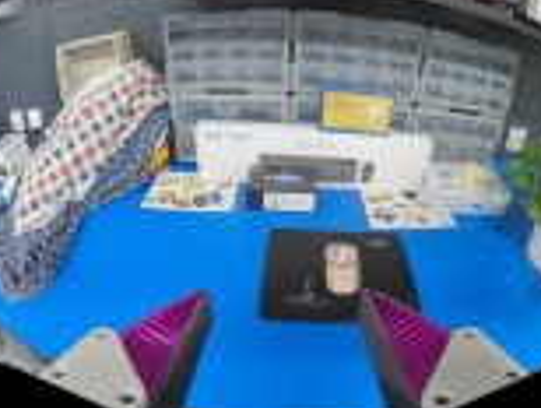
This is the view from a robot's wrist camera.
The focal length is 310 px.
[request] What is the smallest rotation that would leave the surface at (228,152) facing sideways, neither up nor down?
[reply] ~0 deg
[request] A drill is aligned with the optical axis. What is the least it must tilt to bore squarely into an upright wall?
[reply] ~38 deg
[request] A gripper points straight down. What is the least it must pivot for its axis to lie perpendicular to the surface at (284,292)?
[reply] ~0 deg
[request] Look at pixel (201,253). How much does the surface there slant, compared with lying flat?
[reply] ~0 deg
